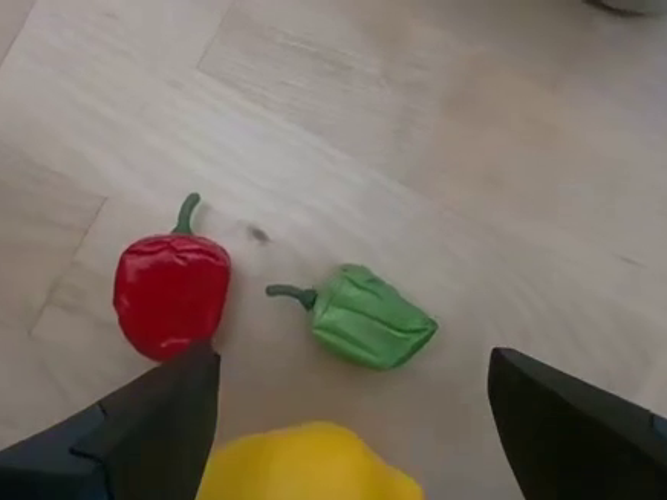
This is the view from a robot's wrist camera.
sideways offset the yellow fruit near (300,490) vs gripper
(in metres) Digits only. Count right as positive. -0.014
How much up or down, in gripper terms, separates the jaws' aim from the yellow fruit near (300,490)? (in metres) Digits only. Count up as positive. -0.028
